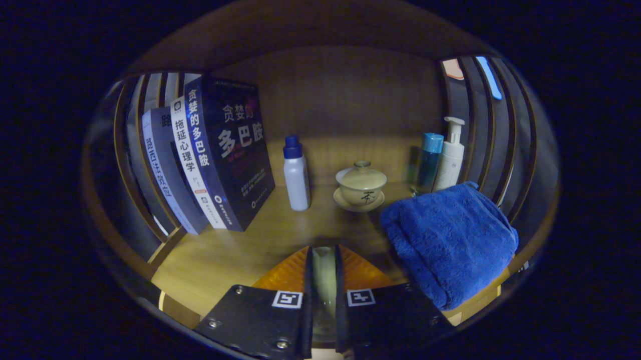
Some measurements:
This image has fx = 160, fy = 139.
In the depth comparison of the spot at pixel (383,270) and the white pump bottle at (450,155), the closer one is the spot at pixel (383,270).
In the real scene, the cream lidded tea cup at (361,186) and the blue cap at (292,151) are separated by 0.112 m, point to point.
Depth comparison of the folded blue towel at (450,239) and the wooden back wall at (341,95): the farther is the wooden back wall.
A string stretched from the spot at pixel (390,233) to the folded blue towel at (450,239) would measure 0.072 m.
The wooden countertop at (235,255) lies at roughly 0.180 m from the camera.
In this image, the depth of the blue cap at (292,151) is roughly 0.224 m.
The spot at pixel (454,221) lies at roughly 0.134 m from the camera.
